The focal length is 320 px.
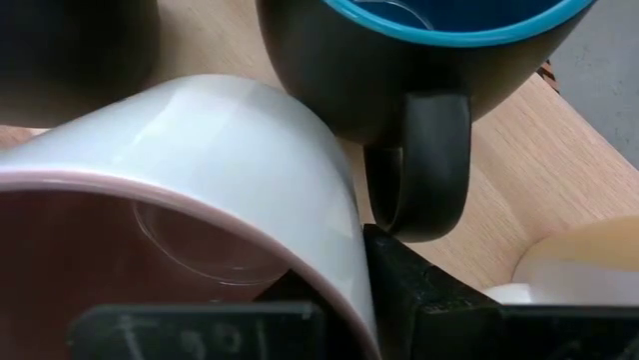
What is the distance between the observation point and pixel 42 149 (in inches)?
2.39

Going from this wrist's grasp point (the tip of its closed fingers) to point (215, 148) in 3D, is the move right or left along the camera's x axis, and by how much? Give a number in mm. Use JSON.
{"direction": "left", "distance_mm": 34}

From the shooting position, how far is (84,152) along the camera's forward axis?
60 millimetres

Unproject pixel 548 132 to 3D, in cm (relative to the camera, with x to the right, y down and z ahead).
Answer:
(13.2, -3.0, 18.9)

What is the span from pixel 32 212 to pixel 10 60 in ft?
0.206

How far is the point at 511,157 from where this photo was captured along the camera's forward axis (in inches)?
7.36

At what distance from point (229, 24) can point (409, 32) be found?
5.51 inches

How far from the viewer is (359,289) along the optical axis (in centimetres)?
7.1

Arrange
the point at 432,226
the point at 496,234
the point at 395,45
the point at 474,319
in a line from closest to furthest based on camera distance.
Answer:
1. the point at 474,319
2. the point at 395,45
3. the point at 432,226
4. the point at 496,234

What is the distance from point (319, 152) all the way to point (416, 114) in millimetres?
29

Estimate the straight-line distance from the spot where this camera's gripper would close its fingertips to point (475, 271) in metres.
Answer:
0.109

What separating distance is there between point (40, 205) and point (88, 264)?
0.086 ft

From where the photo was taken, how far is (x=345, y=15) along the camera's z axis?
0.074m

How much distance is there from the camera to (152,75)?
17.9 cm

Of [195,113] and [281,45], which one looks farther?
[281,45]

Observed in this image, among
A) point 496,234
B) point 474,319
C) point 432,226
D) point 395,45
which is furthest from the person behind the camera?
point 496,234

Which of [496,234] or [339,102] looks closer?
[339,102]

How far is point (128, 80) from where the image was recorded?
0.162 m

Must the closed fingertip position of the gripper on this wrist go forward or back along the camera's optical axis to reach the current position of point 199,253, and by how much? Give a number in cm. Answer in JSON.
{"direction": "forward", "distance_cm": 2.2}

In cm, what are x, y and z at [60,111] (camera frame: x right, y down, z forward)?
(-12.2, -3.3, 14.7)

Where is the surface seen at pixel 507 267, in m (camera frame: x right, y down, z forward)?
(0.103, 0.047, 0.182)

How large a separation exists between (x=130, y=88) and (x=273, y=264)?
0.121 meters

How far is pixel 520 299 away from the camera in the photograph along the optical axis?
0.147 metres

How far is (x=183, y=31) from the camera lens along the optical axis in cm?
18.0

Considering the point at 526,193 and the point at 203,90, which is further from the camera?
the point at 526,193

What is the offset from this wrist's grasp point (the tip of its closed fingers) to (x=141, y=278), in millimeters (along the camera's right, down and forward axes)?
(-80, 17, 12)

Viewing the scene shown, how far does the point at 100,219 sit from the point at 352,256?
0.094 m
